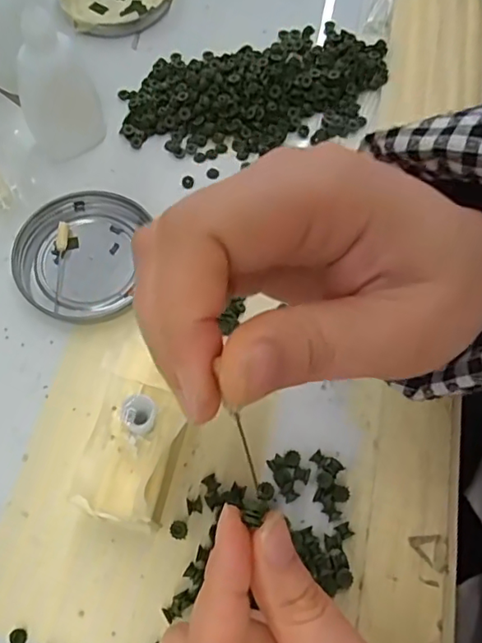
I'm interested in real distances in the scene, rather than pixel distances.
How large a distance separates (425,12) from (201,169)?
0.196m

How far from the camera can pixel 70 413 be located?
0.262m

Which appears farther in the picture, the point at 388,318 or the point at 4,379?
the point at 4,379

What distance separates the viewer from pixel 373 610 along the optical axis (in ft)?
0.765

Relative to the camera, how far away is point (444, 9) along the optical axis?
1.302 feet

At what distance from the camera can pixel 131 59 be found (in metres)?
0.368

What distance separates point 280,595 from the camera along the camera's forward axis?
0.519 ft

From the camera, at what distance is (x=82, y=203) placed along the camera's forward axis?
1.027 ft

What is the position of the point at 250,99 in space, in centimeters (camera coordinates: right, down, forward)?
(0.4, -13.2, 33.8)

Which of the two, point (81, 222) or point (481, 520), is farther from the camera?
point (481, 520)

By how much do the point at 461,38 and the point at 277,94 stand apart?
140 millimetres

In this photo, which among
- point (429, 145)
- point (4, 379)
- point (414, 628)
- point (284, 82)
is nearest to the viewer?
point (429, 145)

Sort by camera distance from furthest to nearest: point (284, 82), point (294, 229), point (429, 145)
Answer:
point (284, 82), point (429, 145), point (294, 229)

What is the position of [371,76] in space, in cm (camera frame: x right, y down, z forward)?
(7.8, -15.0, 35.8)

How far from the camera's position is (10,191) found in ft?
0.985

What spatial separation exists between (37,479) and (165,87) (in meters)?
0.251

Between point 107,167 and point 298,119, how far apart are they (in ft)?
0.391

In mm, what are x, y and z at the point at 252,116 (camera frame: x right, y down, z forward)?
(5, -122, 337)

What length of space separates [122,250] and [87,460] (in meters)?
0.128

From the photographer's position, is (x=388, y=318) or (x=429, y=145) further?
(x=429, y=145)

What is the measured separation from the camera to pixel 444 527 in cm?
25.0

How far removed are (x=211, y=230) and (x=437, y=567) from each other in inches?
7.70

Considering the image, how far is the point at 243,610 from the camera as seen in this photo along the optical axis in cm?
15.0
